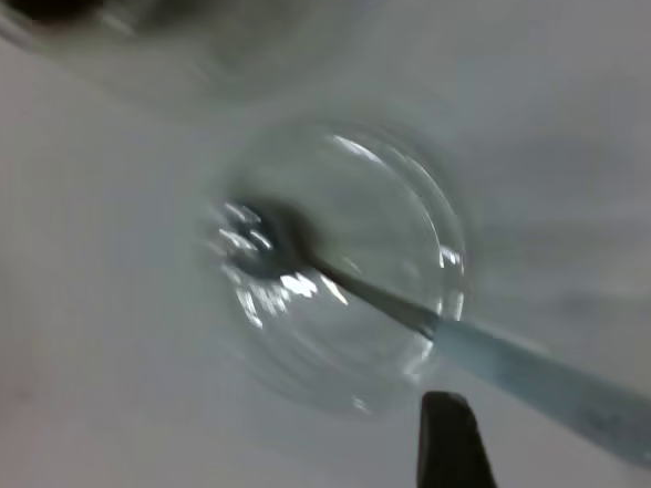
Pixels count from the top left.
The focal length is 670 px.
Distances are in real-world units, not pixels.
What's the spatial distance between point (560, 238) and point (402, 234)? 4.6 centimetres
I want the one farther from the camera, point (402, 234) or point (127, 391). point (127, 391)
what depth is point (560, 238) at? 18.2 centimetres
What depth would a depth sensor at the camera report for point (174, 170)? 24.7 centimetres
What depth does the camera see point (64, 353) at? 29.1 centimetres
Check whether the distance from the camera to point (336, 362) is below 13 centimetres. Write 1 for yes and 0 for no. 0
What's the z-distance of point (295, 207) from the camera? 22.3 centimetres
